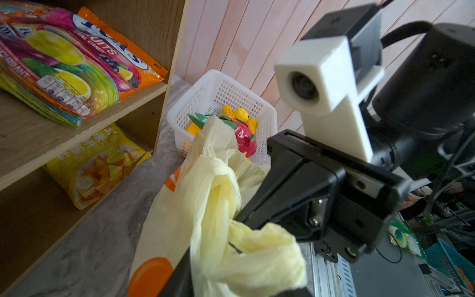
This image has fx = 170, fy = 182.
<question>The yellow chip packet at (89,169) stays put while the bright candy packet at (75,70) is moved to it. Is that move closer to the camera or farther from the camera?</question>
<answer>farther</answer>
<question>Within the camera frame, is the bright candy packet at (75,70) situated up or down from the yellow chip packet at (89,169)?</question>
<answer>up</answer>
<question>left or right: gripper position relative to the bright candy packet at (75,70) in the image?</question>
<answer>right</answer>
<question>From the camera's perspective, does the yellow chip packet at (89,169) sit right or left of the hand?</question>
<answer>left</answer>
